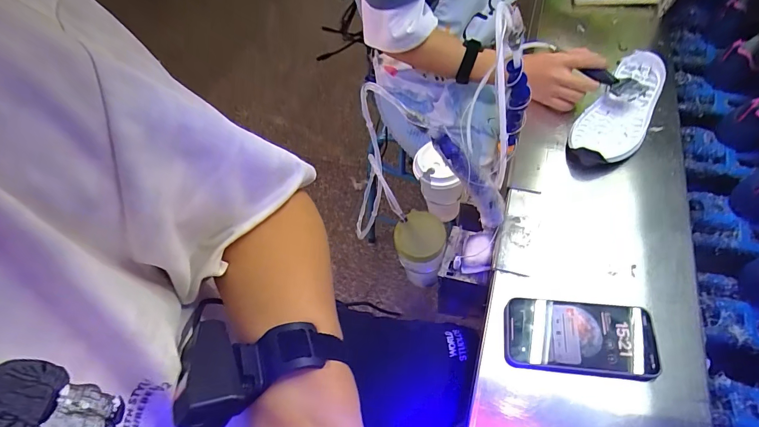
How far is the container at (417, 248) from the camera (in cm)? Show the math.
Edges: (419, 211), (419, 286)
Actual size parallel to the image plane ~ 11.7 cm
Size in pixels = 286 - 211 = 75 px
Focal length ~ 380 px
Depth = focal length * actual size / size in pixels = 380 * 11.7 / 75 = 59.3 cm
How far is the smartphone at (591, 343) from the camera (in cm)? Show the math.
Edges: (504, 332), (656, 344)
Actual size parallel to the image plane ~ 17.3 cm
Size in pixels = sqrt((656 - 504)**2 + (344 - 332)**2) = 152 px
Depth = focal length * actual size / size in pixels = 380 * 17.3 / 152 = 43.2 cm
